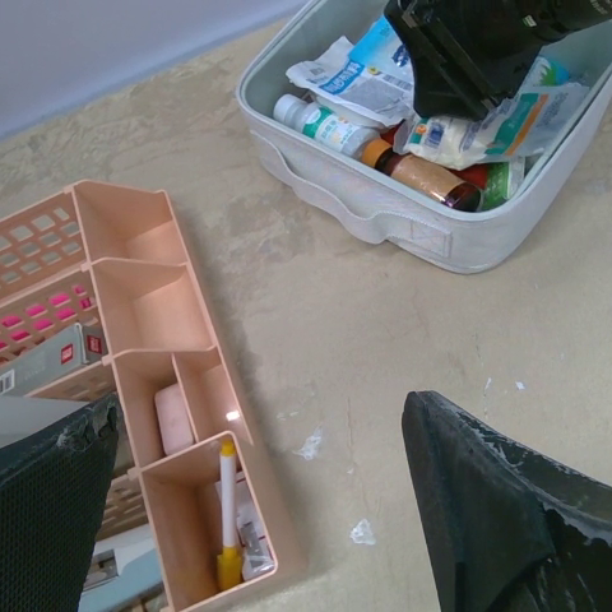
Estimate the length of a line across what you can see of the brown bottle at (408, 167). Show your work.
Real size ≈ 10.6 cm
Opposite edges: (366, 145), (480, 205)
Apparent size = √((480 − 366)² + (205 − 145)²) = 129 px
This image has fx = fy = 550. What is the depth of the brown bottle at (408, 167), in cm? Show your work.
Depth = focal length × real size ÷ apparent size = 550 × 10.6 ÷ 129 = 45.2 cm
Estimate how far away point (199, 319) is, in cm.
43.7
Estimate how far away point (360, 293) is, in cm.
44.6
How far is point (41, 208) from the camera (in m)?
0.441
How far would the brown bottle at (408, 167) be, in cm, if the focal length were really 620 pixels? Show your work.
Depth = focal length × real size ÷ apparent size = 620 × 10.6 ÷ 129 = 50.9 cm
